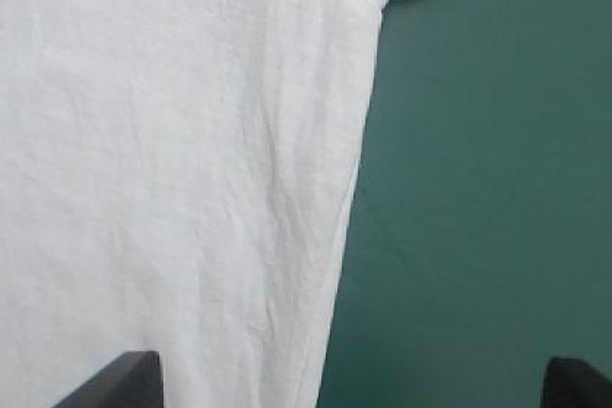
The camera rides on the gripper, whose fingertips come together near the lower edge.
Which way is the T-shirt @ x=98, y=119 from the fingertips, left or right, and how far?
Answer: Left by 9 cm.
